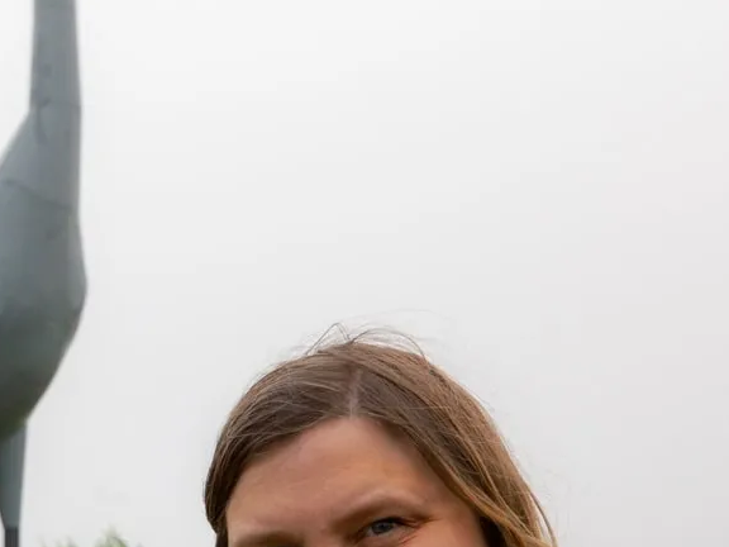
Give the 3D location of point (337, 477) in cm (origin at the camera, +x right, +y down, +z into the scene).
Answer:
(-2, 18, 120)

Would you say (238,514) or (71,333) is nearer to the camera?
(238,514)

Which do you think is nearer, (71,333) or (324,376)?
(324,376)

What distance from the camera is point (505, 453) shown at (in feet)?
4.34

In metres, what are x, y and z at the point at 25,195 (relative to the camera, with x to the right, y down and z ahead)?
(-1.49, -0.35, 5.79)

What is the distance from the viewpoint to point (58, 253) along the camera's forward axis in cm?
577

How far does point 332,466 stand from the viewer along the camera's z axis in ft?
3.97

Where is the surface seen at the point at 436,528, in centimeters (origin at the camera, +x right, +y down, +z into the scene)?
(6, 23, 121)

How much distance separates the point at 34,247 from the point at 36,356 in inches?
19.0

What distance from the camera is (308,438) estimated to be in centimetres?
123

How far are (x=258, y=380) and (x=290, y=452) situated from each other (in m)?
0.13

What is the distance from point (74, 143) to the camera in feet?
19.5

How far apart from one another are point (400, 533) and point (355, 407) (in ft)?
0.40

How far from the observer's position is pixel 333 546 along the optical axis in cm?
120

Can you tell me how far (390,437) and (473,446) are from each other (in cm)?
8

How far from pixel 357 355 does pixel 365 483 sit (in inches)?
6.6

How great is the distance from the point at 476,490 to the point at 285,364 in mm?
230

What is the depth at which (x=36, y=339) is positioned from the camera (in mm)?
5730

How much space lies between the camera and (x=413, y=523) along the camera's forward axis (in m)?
1.21

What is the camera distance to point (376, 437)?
1.22 meters
